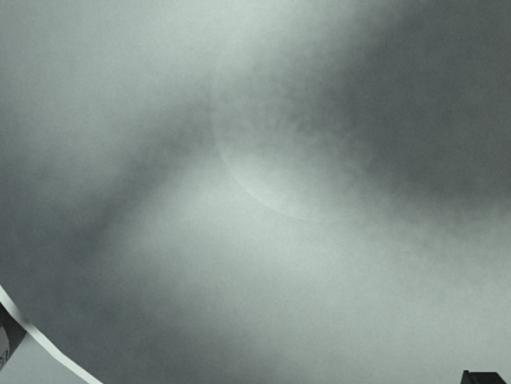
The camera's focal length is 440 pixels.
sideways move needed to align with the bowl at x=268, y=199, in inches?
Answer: right by 0.4 in
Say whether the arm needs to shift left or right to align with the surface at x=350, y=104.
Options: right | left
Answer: right
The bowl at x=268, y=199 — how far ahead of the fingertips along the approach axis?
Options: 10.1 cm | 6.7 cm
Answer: 6.7 cm
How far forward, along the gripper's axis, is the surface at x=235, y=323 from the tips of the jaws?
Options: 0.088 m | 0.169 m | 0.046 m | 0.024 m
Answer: 0.046 m
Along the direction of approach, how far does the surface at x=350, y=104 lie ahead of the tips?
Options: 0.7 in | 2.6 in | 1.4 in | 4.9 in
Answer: 2.6 in
